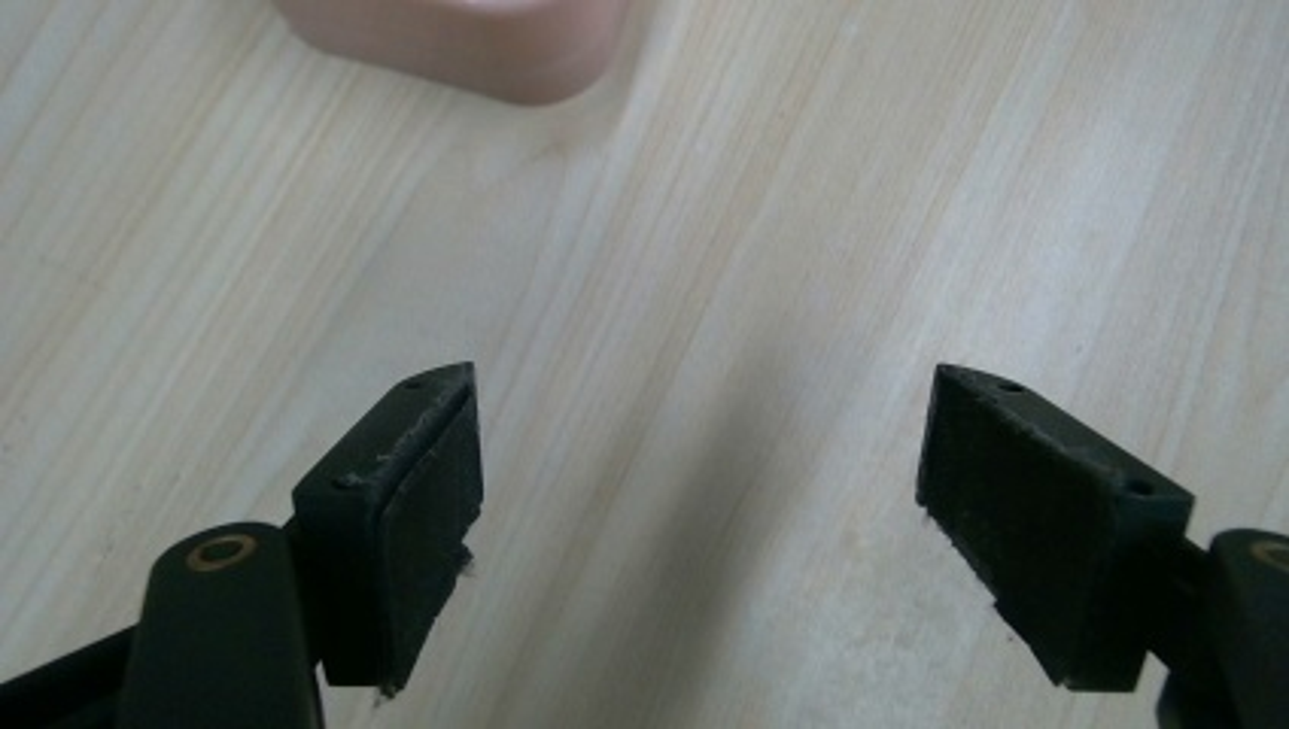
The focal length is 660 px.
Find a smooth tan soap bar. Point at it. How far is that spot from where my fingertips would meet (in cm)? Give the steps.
Where the fingertips would meet: at (701, 408), depth ≈ 11.4 cm
Smooth tan soap bar: at (521, 53), depth ≈ 14.0 cm
Ahead = object depth - fingertip depth = 14.0 - 11.4 = 2.6 cm
Right of the fingertips ≈ -3.6 cm
Down from the fingertips ≈ -7.4 cm
Straight-line distance = √(ahead² + right² + down²) = √(2.6² + (-3.6)² + (-7.4)²) = 8.6 cm
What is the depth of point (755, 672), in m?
0.141
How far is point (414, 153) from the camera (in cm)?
15.8
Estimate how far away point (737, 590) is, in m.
0.143
